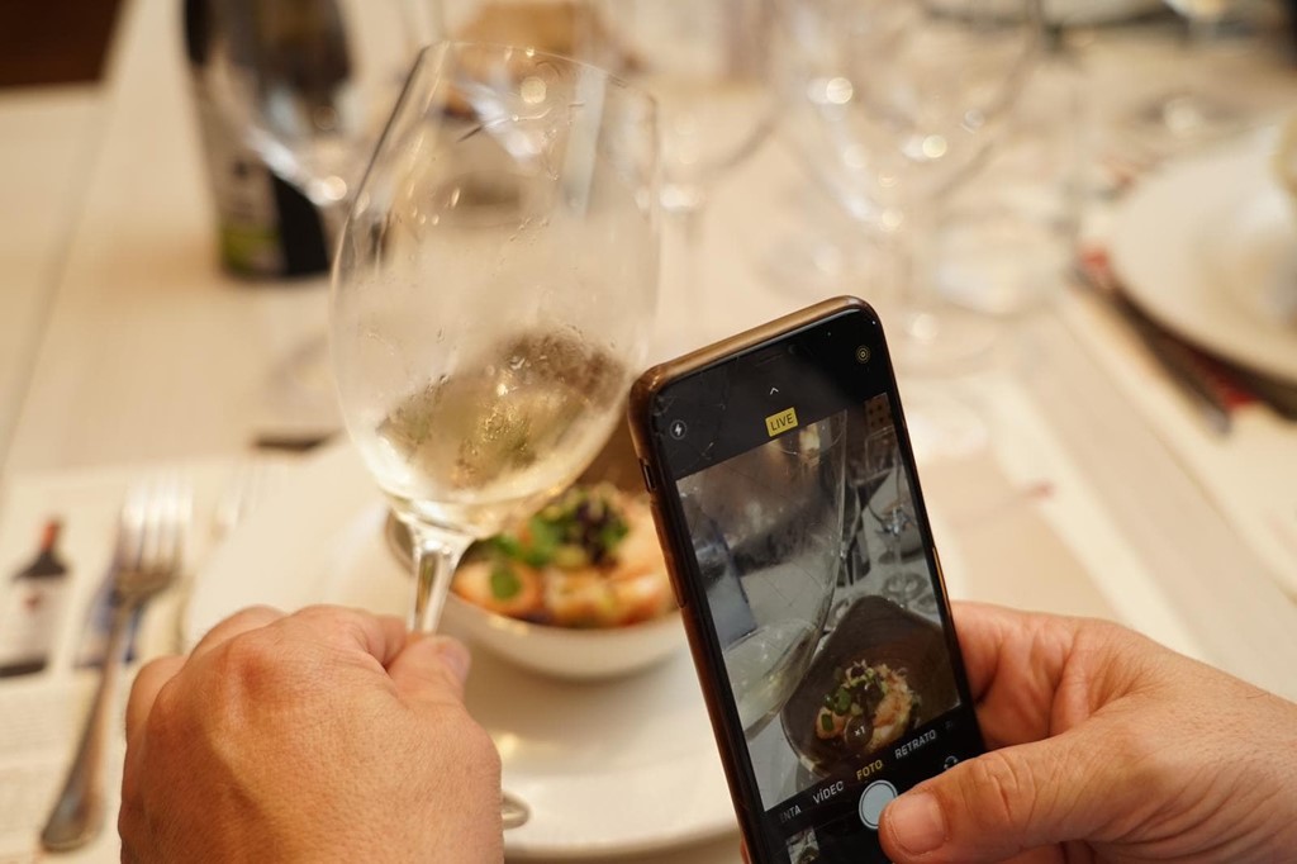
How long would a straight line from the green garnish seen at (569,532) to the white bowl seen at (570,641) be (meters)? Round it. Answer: about 0.07 meters
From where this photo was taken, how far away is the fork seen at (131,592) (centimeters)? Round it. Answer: about 82 centimeters
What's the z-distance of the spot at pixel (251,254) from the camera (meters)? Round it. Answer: about 1.07 meters
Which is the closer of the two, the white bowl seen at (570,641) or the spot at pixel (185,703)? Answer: the spot at pixel (185,703)
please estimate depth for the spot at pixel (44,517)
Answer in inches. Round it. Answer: about 34 inches
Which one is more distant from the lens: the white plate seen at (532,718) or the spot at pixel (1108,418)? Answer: the spot at pixel (1108,418)
